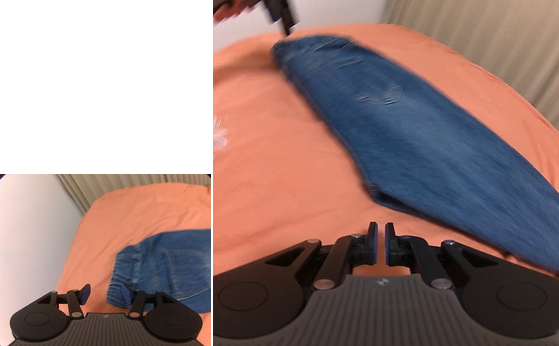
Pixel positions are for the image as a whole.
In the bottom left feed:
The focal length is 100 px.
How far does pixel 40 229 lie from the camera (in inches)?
27.09

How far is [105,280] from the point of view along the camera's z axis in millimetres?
251

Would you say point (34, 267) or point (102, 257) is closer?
point (102, 257)

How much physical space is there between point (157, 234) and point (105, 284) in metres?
0.203

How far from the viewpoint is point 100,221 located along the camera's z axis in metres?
0.422

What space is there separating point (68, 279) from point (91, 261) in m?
0.097

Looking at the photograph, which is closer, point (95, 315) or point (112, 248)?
point (95, 315)

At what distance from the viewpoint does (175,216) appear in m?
0.273

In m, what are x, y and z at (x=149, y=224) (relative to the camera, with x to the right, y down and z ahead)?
(0.148, -0.133, 0.299)

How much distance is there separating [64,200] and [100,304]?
122.7cm

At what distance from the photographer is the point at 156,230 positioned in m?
0.273

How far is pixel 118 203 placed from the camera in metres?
0.456

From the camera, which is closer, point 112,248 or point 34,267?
point 112,248

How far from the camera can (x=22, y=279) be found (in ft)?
1.655

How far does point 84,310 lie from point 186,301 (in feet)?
0.735

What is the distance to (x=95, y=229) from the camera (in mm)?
395

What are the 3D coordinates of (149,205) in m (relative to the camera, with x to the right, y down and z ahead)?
(0.197, -0.259, 0.359)
